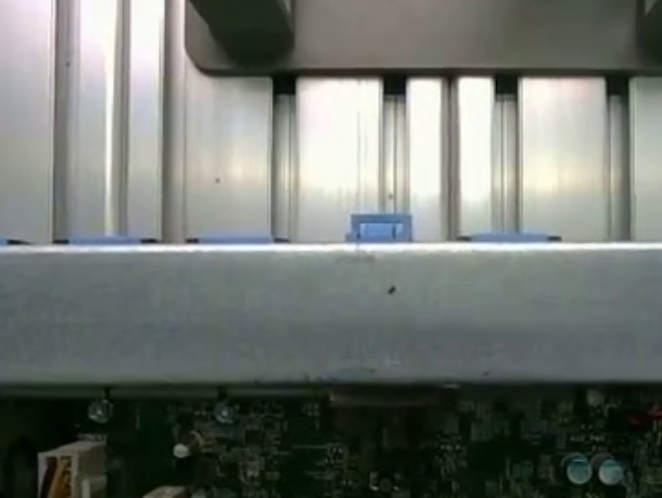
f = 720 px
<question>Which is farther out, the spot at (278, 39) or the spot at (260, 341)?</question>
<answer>spot at (278, 39)</answer>
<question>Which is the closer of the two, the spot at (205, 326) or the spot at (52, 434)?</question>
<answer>spot at (205, 326)</answer>
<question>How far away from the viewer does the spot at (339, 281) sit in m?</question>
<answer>0.086</answer>
